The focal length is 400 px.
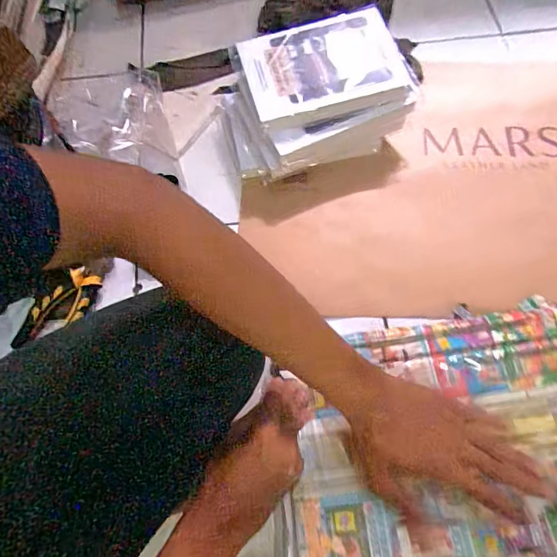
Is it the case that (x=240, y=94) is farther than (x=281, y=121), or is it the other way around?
(x=240, y=94)

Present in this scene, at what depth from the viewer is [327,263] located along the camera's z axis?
0.530 meters

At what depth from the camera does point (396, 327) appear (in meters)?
0.446

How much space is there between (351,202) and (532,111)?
0.314m

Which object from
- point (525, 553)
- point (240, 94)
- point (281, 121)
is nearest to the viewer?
point (525, 553)

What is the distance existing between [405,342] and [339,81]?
336 mm

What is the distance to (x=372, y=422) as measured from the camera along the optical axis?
0.377 metres

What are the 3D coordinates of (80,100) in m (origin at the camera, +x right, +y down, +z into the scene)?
(-0.292, -0.267, 0.606)

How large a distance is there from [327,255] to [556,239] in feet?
1.014

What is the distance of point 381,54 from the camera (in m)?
0.485

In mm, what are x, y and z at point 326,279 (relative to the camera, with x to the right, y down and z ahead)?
(66, -1, 528)

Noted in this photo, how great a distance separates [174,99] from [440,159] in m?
0.408

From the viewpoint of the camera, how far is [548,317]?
430mm

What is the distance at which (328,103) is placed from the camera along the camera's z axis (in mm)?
487

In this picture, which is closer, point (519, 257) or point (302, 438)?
point (302, 438)

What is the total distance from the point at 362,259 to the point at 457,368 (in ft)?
0.615

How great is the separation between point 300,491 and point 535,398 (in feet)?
0.850

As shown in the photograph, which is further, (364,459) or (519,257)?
(519,257)

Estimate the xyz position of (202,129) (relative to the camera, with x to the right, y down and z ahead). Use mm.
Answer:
(-111, -221, 589)

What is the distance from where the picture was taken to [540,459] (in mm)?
379

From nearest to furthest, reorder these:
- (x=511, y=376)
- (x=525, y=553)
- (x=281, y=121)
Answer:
1. (x=525, y=553)
2. (x=511, y=376)
3. (x=281, y=121)

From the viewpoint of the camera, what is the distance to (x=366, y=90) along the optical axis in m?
0.490

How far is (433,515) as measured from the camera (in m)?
0.365
